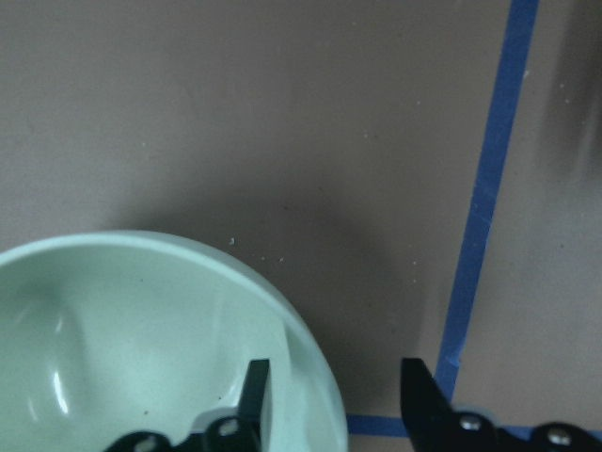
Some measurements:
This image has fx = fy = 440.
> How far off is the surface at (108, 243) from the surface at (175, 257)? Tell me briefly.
The surface at (175, 257) and the surface at (108, 243) are 1.9 in apart.
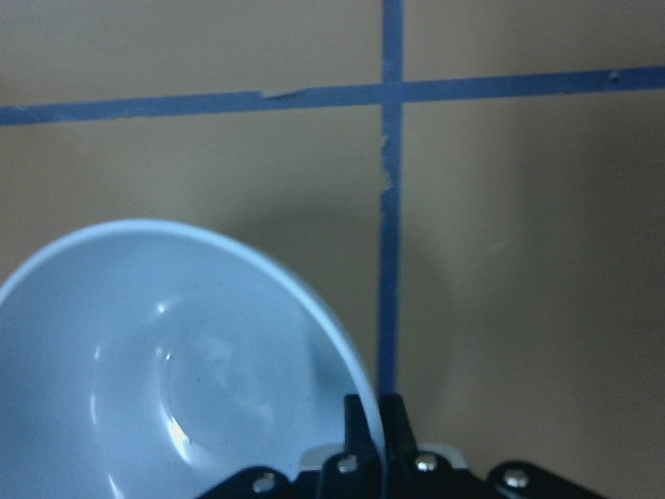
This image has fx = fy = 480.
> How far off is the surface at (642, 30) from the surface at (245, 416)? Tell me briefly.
The surface at (245, 416) and the surface at (642, 30) are 9.4 in apart.
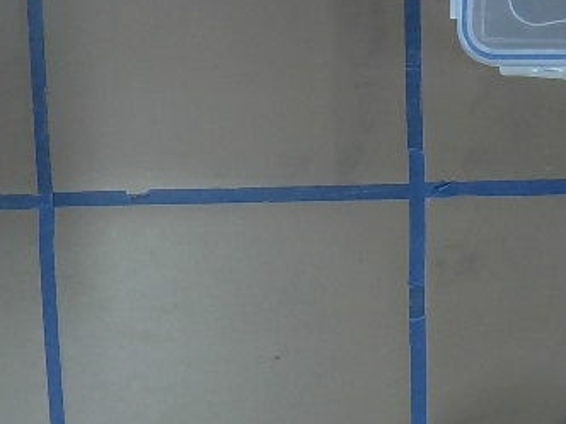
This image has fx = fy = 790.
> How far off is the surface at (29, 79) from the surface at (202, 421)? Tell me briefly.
The surface at (202, 421) and the surface at (29, 79) are 10.0 in apart.
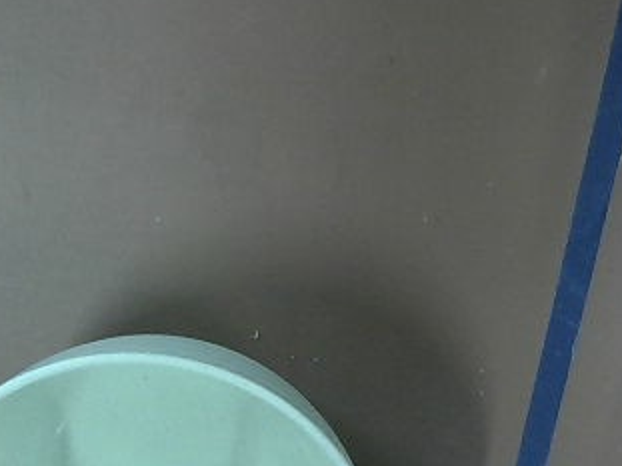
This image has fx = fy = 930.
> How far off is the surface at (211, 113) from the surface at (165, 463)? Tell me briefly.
The surface at (165, 463) and the surface at (211, 113) are 4.6 in apart.
